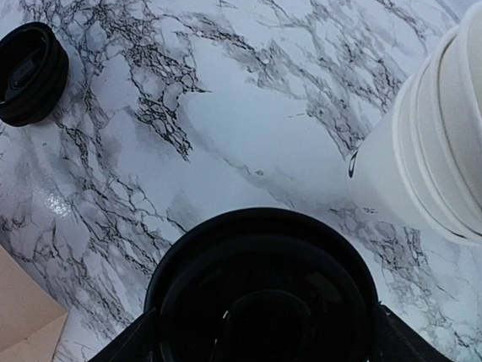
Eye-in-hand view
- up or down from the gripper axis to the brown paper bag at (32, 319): down
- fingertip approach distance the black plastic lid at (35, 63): 16 cm
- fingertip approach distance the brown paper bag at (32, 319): 5 cm
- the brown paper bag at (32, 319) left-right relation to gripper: left
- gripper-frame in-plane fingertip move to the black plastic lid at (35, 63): left by 20 cm, then up by 10 cm
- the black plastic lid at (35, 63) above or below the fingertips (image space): above
